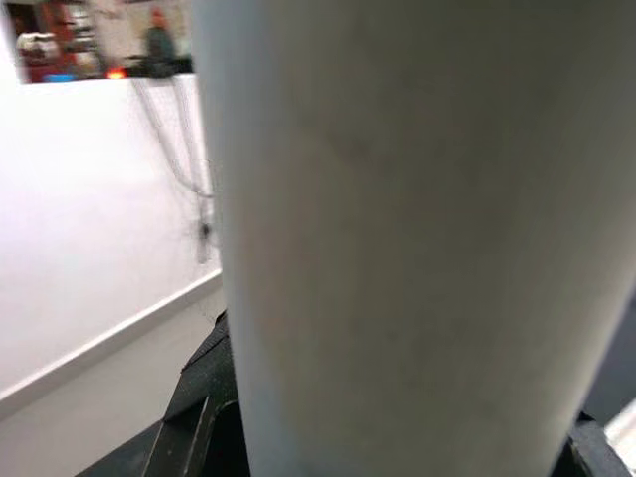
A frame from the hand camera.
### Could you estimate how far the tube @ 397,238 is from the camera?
Maybe 4.0 cm.

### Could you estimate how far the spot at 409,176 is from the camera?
Maybe 3.7 cm.

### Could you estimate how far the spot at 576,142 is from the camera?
Maybe 3.5 cm.

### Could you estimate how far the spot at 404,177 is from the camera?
Maybe 3.7 cm.

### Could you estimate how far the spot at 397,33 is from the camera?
Maybe 3.3 cm.

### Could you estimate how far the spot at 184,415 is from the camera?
Maybe 6.4 cm.

